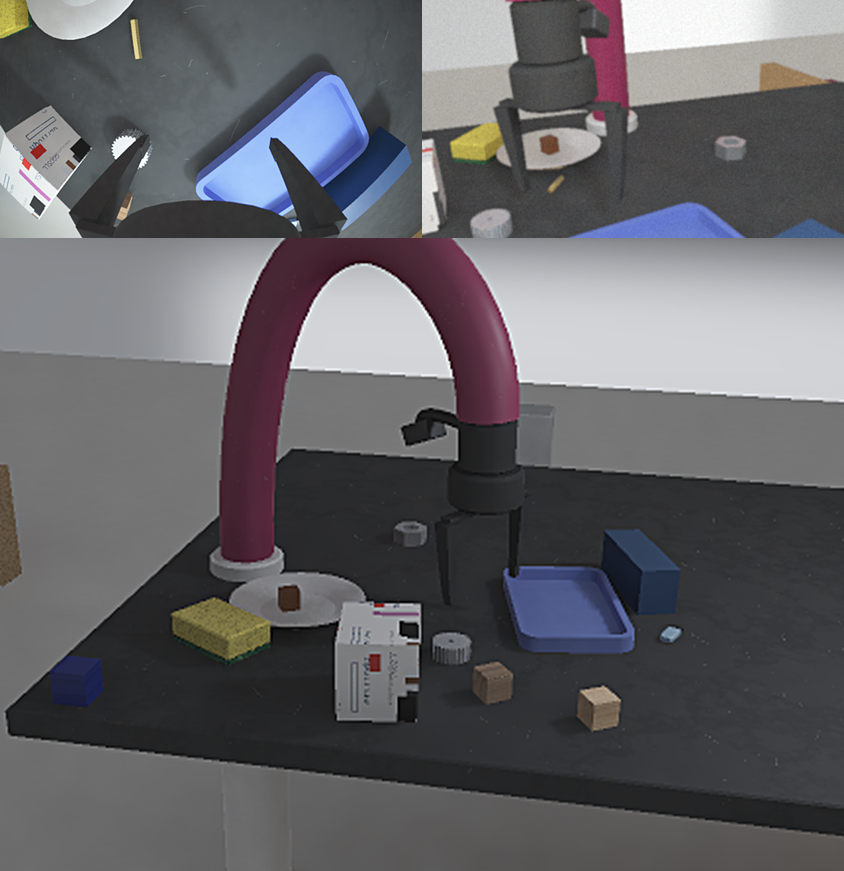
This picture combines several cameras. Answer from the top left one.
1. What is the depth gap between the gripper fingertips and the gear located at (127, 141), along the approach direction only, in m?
Roughly 0.021 metres
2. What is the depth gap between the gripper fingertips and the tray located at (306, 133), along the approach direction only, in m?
Roughly 0.041 metres
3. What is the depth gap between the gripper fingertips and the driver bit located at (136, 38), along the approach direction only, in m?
Roughly 0.034 metres
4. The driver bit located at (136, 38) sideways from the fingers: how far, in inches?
Left 2.6 inches
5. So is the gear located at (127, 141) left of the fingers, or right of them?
Left
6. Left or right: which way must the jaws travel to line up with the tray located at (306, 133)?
Right
